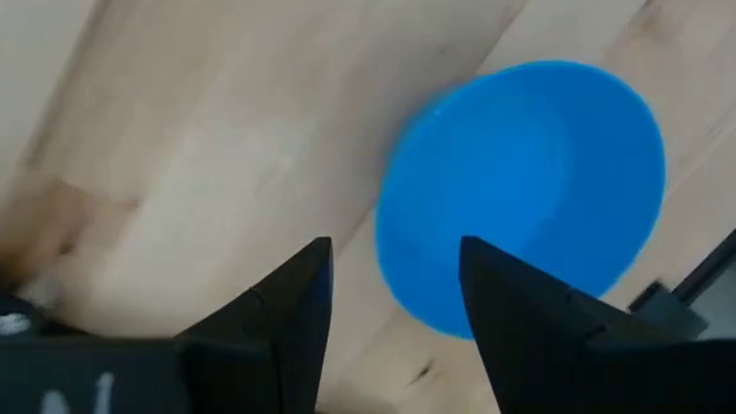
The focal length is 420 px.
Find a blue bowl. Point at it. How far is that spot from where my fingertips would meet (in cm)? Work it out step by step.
Where the fingertips would meet: pixel (400, 259), depth: about 11.0 cm
Blue bowl: pixel (525, 169), depth: about 20.4 cm
Ahead = object depth - fingertip depth = 20.4 - 11.0 = 9.4 cm
Right of the fingertips: about 7.1 cm
Down from the fingertips: about -2.8 cm
Distance = sqrt(ahead^2 + right^2 + down^2) = sqrt(9.4^2 + 7.1^2 + (-2.8)^2) = 12.1 cm
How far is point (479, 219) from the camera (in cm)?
21.0
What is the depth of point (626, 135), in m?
0.172
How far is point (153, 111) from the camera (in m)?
0.170
